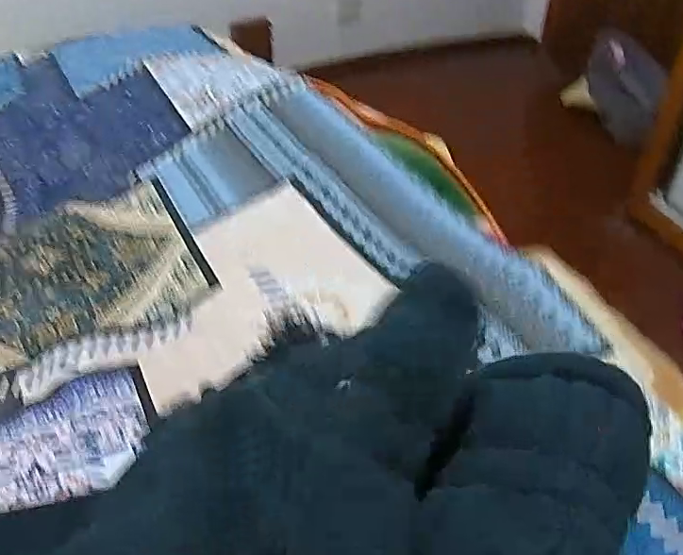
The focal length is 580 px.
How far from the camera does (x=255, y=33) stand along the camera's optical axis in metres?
0.95

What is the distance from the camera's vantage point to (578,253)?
1297 mm

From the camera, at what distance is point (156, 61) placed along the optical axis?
24.66 inches

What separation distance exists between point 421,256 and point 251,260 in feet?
0.40

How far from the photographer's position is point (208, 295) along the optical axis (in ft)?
1.32

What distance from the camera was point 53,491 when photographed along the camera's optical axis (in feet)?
0.92

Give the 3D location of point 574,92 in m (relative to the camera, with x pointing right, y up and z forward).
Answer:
(0.777, 0.664, 1.816)

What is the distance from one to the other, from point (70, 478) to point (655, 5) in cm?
206.4

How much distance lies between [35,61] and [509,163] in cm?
123.1

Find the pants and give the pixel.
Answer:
(357, 473)

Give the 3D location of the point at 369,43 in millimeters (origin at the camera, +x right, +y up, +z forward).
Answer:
(89, 814, 1894)

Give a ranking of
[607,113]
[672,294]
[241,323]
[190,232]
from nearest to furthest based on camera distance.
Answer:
[241,323]
[190,232]
[672,294]
[607,113]

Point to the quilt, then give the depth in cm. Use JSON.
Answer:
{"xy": [55, 263], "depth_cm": 41.4}

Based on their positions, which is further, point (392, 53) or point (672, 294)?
point (392, 53)

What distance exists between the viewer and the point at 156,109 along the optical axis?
58.3 centimetres

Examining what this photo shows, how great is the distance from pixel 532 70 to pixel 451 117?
597 mm

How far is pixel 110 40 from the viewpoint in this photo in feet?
2.31

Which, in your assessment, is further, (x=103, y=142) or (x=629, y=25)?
(x=629, y=25)

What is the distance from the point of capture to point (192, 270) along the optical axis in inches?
16.89
